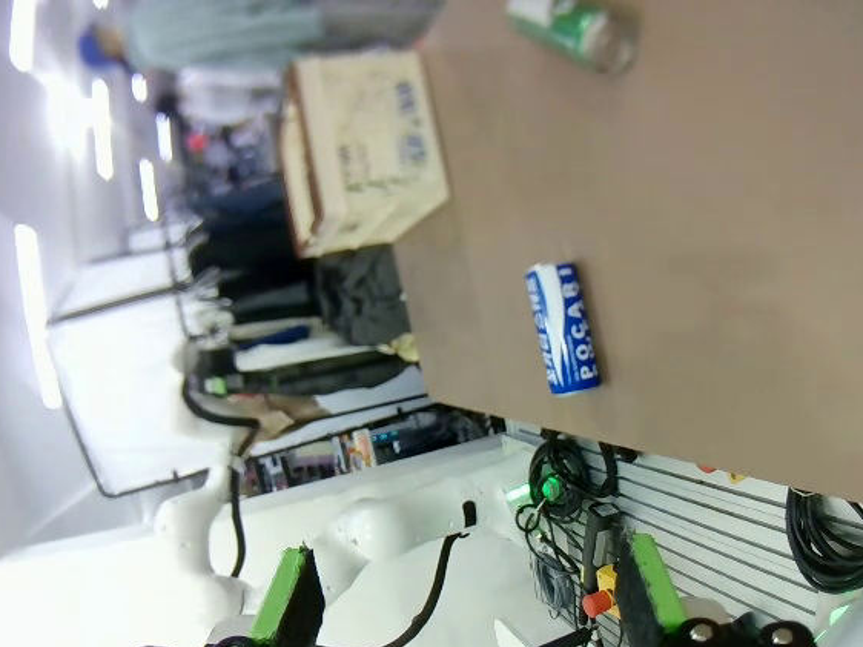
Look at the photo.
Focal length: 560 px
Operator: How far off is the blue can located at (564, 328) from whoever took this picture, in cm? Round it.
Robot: About 54 centimetres
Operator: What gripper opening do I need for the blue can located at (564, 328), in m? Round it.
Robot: About 0.05 metres
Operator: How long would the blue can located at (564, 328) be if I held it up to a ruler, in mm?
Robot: About 128 millimetres
